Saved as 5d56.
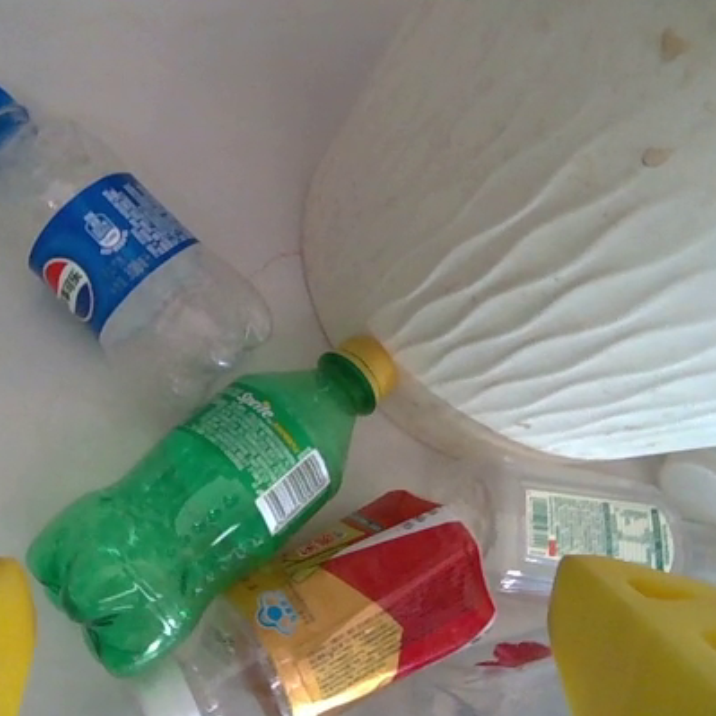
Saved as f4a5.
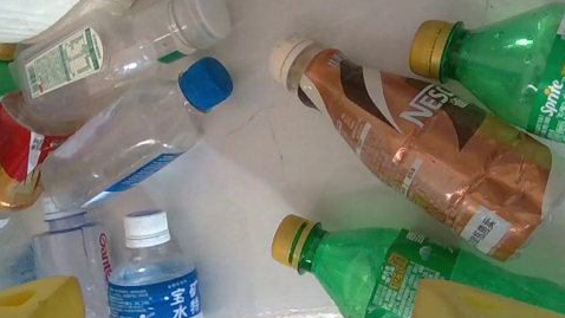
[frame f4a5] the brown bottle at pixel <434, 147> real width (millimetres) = 55
